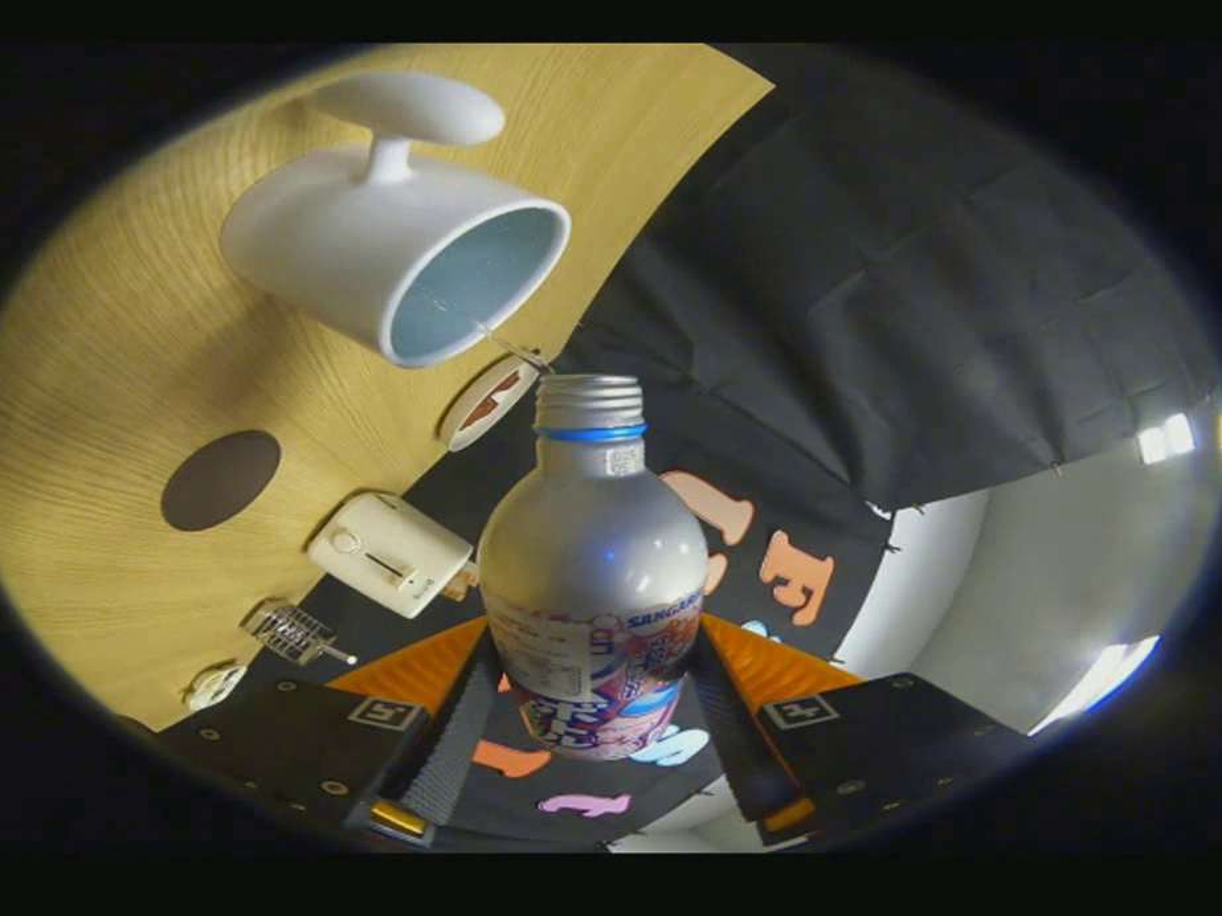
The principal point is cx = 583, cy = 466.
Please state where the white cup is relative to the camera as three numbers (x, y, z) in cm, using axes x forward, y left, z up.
(7.4, 3.8, 5.3)
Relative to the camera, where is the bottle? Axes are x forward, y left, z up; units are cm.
(9.1, -0.2, -1.9)
